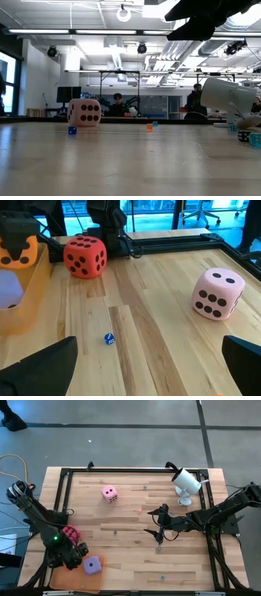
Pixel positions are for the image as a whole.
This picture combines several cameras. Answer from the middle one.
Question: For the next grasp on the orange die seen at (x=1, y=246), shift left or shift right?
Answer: left

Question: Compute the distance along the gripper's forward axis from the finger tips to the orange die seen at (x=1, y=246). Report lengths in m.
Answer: 0.269

